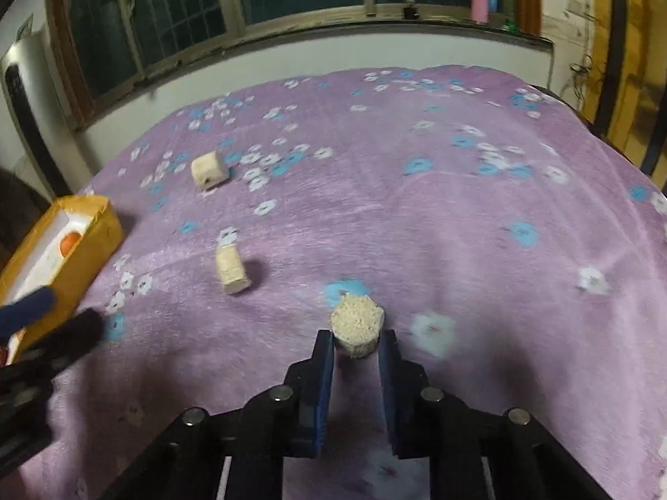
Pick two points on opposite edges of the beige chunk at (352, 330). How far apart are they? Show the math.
True size ≈ 2.8 cm
Edge pixels: (345, 354), (365, 295)
Size in the image = sqrt((365 - 345)^2 + (354 - 295)^2) = 62 px
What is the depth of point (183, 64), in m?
0.92
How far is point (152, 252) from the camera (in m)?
0.20
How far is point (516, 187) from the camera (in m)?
0.19
